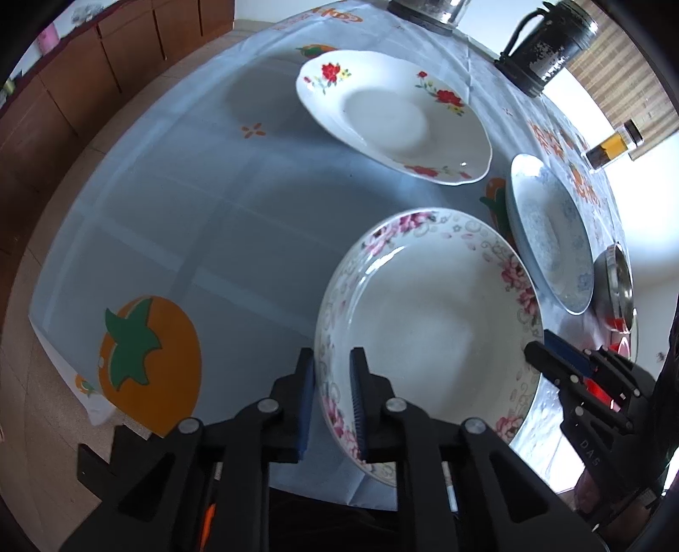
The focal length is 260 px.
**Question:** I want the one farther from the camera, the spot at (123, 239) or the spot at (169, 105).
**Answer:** The spot at (169, 105).

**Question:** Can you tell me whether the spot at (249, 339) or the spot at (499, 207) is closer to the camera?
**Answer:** The spot at (249, 339).

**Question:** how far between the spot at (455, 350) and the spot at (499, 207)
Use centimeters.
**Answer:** Roughly 15.1 centimeters.

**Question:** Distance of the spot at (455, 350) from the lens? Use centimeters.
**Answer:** Roughly 15.8 centimeters.

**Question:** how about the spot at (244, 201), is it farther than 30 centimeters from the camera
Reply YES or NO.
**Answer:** NO.

